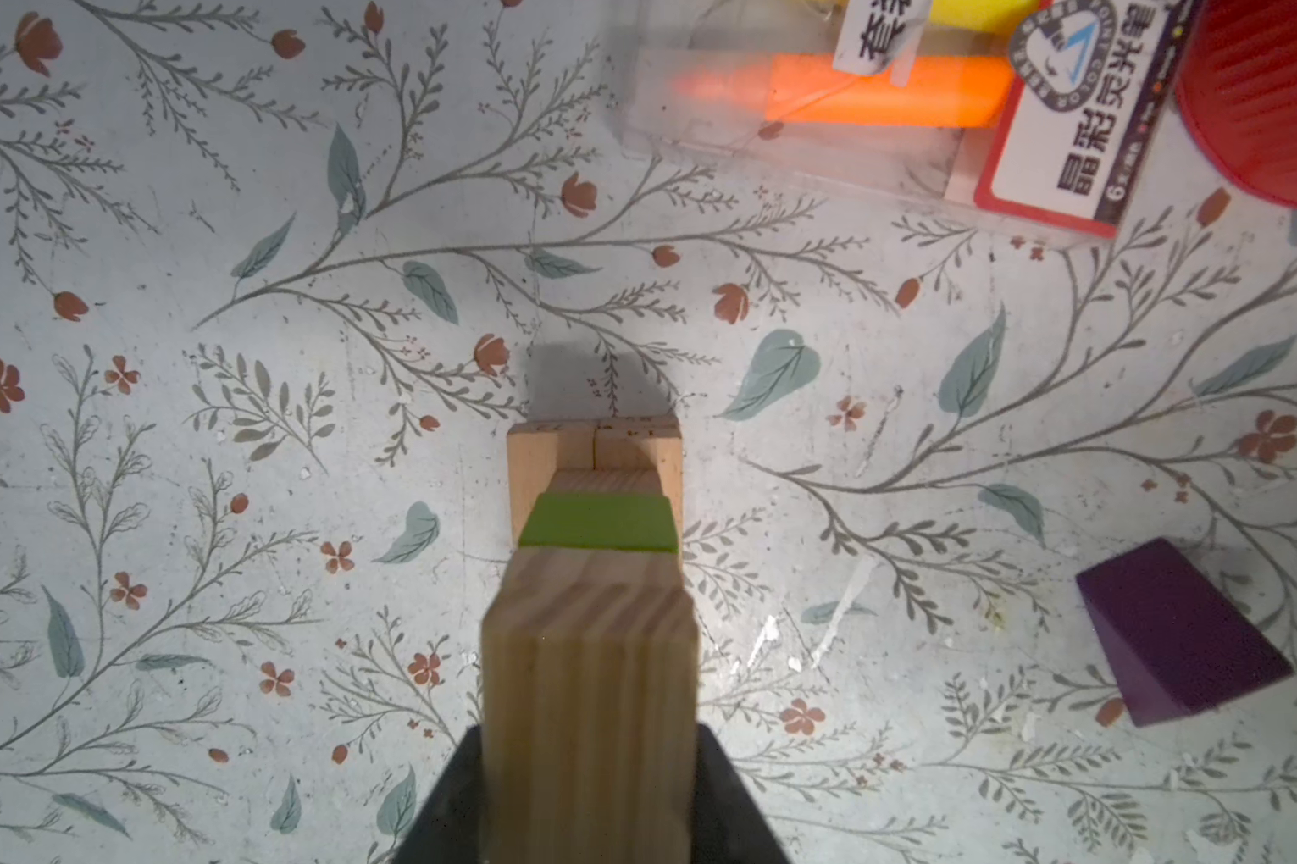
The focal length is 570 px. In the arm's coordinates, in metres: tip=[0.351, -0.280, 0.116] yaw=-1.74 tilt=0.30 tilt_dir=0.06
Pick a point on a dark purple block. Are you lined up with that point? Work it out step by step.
Dark purple block: at (1190, 656)
Spot straight below the gripper: (580, 765)
Offset right in the image: about 0.172 m
Offset up in the image: about -0.022 m (measured parallel to the ground, though from here the point appears above the landing spot)
Image right, in the arm's axes = (cos(yaw), sin(yaw)) = (cos(-1.74), sin(-1.74)) = (-0.168, -0.986)
Image up, in the arm's axes = (-sin(yaw), cos(yaw)) = (0.986, -0.168)
Move = offset right * image right + offset up * image up = 0.172 * (-0.168, -0.986) + (-0.022) * (0.986, -0.168) = (-0.051, -0.166) m
Target = tip + move = (0.351, -0.280) + (-0.051, -0.166) = (0.300, -0.446) m
Distance to move = sqrt((-0.051)^2 + (-0.166)^2) = 0.174 m
Lined up (within 0.02 m)? 0.174 >= 0.02, so no
